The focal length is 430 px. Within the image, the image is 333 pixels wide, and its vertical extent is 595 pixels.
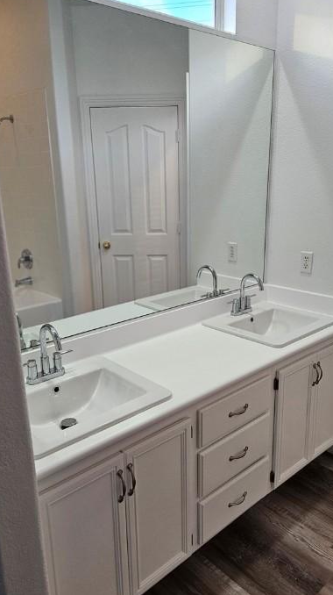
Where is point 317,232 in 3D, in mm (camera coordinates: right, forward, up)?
(789, 2263, 336)

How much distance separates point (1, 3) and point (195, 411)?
1464 millimetres

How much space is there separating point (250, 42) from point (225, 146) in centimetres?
50

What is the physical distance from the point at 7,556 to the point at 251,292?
2020 mm

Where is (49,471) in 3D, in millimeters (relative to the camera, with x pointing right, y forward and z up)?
(-293, 1088, -436)

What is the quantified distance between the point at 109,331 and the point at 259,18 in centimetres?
172

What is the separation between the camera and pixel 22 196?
1.54 m

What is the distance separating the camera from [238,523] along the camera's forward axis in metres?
1.95

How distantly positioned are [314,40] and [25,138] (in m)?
1.51

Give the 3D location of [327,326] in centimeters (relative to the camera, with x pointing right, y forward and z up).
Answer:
(78, 210, -14)

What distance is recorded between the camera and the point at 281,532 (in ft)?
6.23

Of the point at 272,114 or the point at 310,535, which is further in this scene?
the point at 272,114

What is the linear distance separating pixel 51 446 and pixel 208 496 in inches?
27.5

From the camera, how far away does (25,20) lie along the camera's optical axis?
147 cm

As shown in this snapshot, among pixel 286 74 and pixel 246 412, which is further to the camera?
pixel 286 74

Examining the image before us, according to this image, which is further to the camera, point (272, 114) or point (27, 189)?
point (272, 114)

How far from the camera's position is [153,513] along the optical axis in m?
1.39

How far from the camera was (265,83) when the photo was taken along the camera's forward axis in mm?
2304

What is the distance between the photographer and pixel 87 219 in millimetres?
1757

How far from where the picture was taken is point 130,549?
134 centimetres

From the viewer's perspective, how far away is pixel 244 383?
1.62 meters

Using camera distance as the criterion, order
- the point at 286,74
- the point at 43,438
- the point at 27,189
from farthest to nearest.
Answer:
the point at 286,74 > the point at 27,189 > the point at 43,438

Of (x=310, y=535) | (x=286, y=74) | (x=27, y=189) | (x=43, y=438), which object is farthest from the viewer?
(x=286, y=74)
